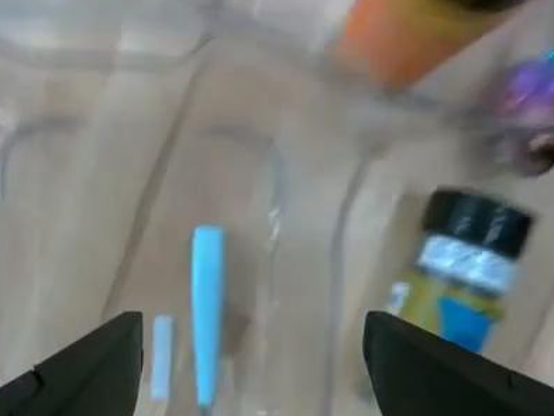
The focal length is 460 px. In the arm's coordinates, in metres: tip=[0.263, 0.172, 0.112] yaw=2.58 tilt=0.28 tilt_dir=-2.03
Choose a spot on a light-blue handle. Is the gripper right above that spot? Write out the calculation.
Light-blue handle: pixel (209, 233)
Where the gripper would land: (243, 270)
Error right in the image ≈ -0.018 m
Error up in the image ≈ 0.018 m
Image right, in the arm's axes = (cos(yaw), sin(yaw)) = (cos(2.58), sin(2.58)) = (-0.846, 0.533)
Image up, in the arm's axes = (-sin(yaw), cos(yaw)) = (-0.533, -0.846)
Move = error right × image right + error up × image up = -0.018 × (-0.846, 0.533) + 0.018 × (-0.533, -0.846) = (0.006, -0.025) m
Target = tip + move = (0.263, 0.172) + (0.006, -0.025) = (0.269, 0.147) m
Distance to move = √(0.006² + (-0.025)²) = 0.026 m
Lined up (within 0.02 m)? 0.026 ≥ 0.02, so no
